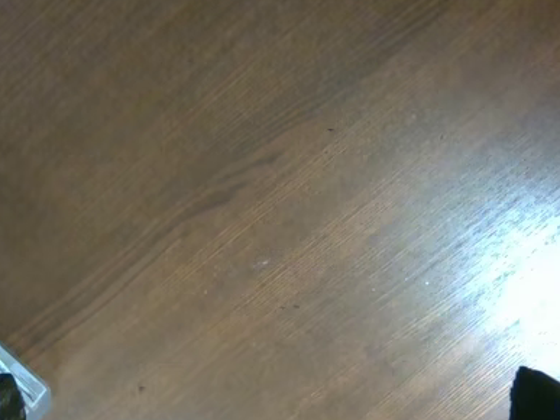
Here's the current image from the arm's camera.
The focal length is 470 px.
Prompt: Tell me the distance from the viewpoint to the spot at pixel column 200, row 157. No need to be exact. Say it as you would aloud.
Response: Thirty-seven centimetres.

Prompt: If I'm looking through this camera, how far away is the spot at pixel column 193, row 39? No need to be exact. Say it as you would aloud.
Response: Thirty-six centimetres.

Prompt: What's the camera depth reading for the spot at pixel column 242, row 133? No need to be exact. Say it as you would aloud.
Response: Thirty-seven centimetres.

Prompt: Where along the depth axis is the spot at pixel column 259, row 133, counting from the camera? No need to be exact. Say it as you would aloud.
Response: Thirty-seven centimetres.

Prompt: Checking: how far is the spot at pixel column 230, row 304 from my camera right now? No need to be exact. Say it as you would aloud.
Response: Thirty-nine centimetres.

Prompt: Roughly how far is the spot at pixel column 230, row 304 from the spot at pixel column 200, row 157 in the actual scene? No need to be exact. Say it as you would aloud.
Response: Twelve centimetres.

Prompt: What is the distance between the camera and the spot at pixel column 321, row 81? No need to be exact. Say it as you would aloud.
Response: Thirty-seven centimetres.

Prompt: How far does the spot at pixel column 524, row 294 lie from the point of view of this shot? No need to be exact. Say it as you would aloud.
Response: Forty centimetres.

